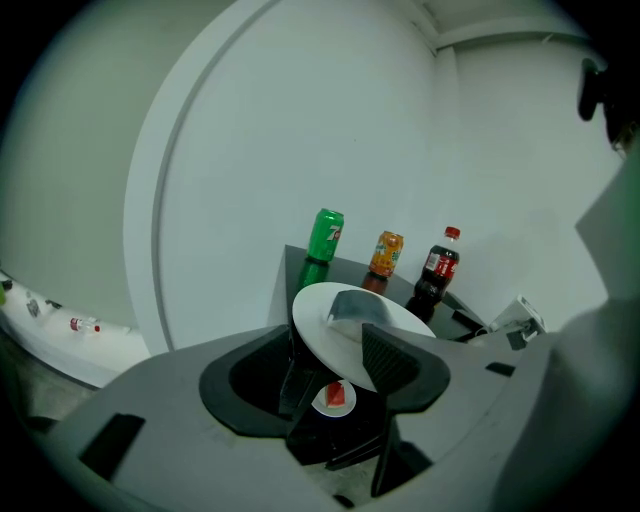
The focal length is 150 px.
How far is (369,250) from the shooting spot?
0.555 m

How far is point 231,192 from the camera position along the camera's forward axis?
12.74 inches

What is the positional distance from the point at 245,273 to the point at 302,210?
242mm

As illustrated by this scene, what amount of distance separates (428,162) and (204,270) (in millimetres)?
989

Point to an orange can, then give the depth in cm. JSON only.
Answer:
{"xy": [385, 252], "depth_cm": 35.8}

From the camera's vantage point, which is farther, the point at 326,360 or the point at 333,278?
the point at 333,278

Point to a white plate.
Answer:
(345,335)

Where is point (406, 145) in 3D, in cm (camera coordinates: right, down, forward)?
(34.9, -45.8, 50.9)

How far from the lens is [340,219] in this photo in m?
0.326

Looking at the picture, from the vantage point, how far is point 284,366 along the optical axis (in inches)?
3.36

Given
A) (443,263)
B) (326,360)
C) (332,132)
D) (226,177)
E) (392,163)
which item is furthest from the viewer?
(392,163)

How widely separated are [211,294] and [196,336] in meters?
0.184

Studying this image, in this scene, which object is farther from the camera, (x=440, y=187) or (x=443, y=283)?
(x=440, y=187)

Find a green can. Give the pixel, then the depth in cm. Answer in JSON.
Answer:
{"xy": [325, 235], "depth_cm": 31.8}

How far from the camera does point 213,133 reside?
9.99 inches

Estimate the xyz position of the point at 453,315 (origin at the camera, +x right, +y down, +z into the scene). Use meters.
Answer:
(0.271, 0.128, 0.245)

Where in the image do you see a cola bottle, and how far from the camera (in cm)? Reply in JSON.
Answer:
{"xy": [438, 269], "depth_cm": 23.9}

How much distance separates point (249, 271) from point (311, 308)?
34.4 cm

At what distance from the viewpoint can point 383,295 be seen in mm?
253

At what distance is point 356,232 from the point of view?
1.688 ft

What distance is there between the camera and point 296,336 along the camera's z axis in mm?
107
